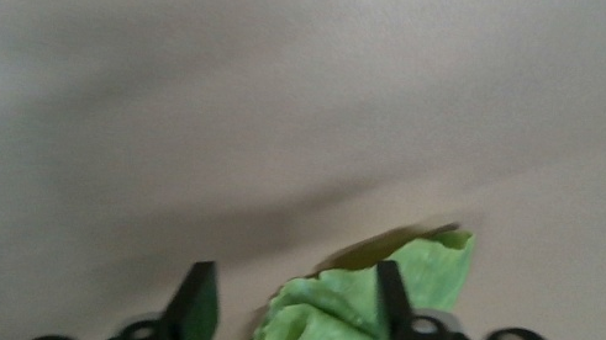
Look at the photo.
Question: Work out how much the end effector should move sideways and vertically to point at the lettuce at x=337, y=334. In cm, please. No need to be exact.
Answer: right by 2cm, then down by 6cm

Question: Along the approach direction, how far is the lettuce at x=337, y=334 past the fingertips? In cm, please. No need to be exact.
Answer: approx. 6cm

